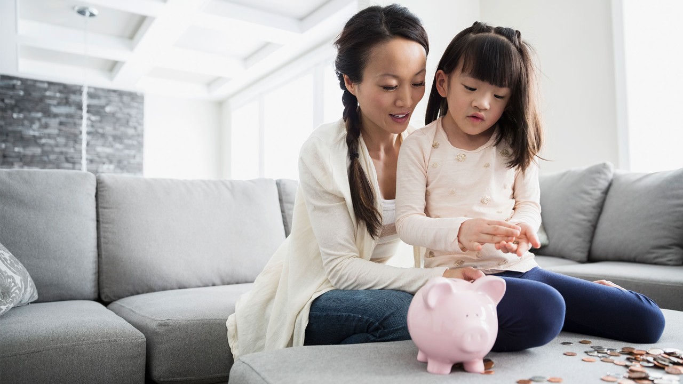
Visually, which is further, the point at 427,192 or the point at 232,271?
the point at 232,271

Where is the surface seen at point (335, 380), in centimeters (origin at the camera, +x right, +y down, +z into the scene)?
(-1, 29, 78)

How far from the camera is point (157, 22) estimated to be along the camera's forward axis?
4777 mm

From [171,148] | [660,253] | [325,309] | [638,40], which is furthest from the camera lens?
[171,148]

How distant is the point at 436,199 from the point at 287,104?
5.40 m

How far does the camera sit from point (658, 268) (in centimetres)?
206

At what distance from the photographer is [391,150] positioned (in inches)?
56.5

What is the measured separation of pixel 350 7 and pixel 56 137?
4.42 metres

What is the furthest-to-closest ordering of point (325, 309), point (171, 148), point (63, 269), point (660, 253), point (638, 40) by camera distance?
point (171, 148) > point (638, 40) > point (660, 253) > point (63, 269) > point (325, 309)

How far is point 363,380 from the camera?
2.55 feet

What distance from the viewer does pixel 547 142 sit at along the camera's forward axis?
3555 millimetres

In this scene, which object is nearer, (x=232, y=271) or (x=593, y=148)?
(x=232, y=271)

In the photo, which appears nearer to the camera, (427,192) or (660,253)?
(427,192)

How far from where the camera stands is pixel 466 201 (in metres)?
1.20

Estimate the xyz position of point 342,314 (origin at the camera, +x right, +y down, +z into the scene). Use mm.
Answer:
(2, 267, 1105)

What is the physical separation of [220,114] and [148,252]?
6609 millimetres

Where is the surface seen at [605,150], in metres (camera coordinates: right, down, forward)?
(1.70, -0.27, 3.29)

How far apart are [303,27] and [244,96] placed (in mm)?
2348

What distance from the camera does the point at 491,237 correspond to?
3.08 feet

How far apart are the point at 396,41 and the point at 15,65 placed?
655 centimetres

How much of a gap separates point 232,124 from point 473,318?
7.43m

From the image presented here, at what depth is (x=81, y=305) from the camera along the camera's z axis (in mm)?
1683

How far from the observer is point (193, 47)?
239 inches
